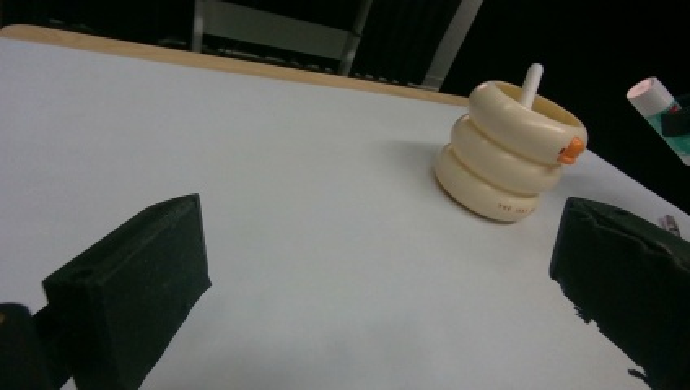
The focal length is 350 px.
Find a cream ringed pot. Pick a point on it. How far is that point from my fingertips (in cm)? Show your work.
Where the fingertips would meet: at (375, 219), depth ≈ 11.4 cm
Cream ringed pot: at (511, 155), depth ≈ 28.3 cm
Forward = object depth − fingertip depth = 28.3 − 11.4 = 16.9 cm
Right of the fingertips ≈ 12.4 cm
Down from the fingertips ≈ -4.0 cm
Total distance = √(forward² + right² + down²) = √(16.9² + 12.4² + (-4.0)²) = 21.3 cm
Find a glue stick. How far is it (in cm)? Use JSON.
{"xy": [658, 103], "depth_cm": 32.6}
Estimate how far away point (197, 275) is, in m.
0.080
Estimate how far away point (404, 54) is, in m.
2.542
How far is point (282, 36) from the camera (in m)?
1.740
